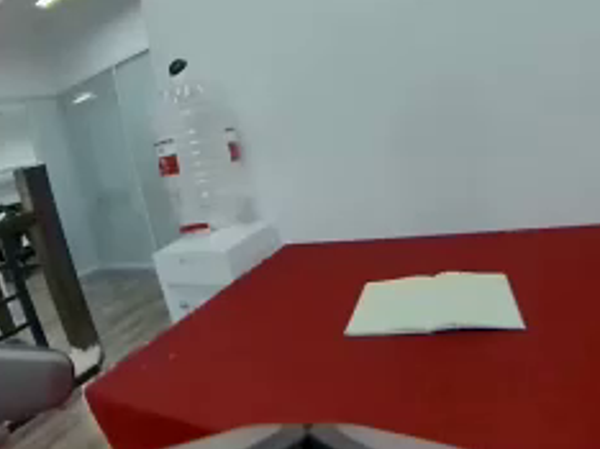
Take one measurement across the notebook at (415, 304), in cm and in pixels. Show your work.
Physical size ≈ 29.4 cm
Edges: (356, 308), (514, 299)
Apparent size = √((514 - 356)² + (308 - 299)²) = 158 px
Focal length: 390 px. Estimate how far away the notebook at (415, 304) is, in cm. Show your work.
Depth = focal length × physical size / apparent size = 390 × 29.4 / 158 = 72.6 cm
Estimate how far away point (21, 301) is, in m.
2.008
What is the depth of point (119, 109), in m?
4.191
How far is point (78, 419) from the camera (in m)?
1.942
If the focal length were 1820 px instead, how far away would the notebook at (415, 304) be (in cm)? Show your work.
Depth = focal length × physical size / apparent size = 1820 × 29.4 / 158 = 338.7 cm
